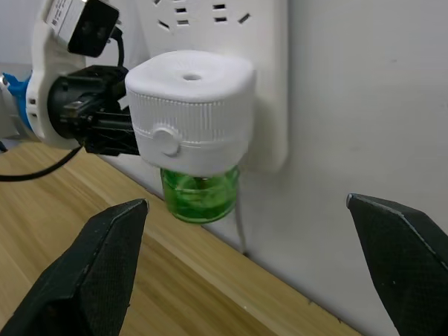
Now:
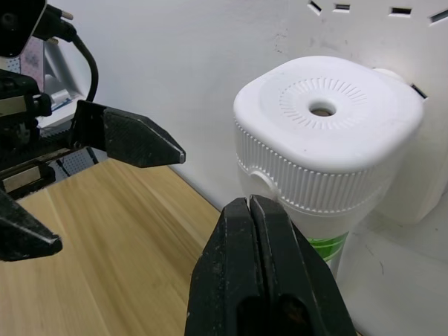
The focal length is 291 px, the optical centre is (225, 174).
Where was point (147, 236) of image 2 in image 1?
[68, 210]
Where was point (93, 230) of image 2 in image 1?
[11, 211]
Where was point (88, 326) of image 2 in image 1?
[16, 292]
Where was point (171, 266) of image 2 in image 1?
hidden
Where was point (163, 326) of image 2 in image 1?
hidden
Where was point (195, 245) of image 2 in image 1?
hidden
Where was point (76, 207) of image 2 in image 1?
out of view
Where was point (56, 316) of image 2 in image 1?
out of view
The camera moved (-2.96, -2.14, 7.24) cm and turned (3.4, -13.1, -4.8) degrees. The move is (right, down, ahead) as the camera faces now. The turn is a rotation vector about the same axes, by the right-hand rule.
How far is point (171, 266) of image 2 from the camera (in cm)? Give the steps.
Same point in image 1: hidden, so can't triangulate
Depth ≈ 35.7 cm
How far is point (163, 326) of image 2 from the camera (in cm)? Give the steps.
Same point in image 1: hidden, so can't triangulate
Depth ≈ 30.0 cm
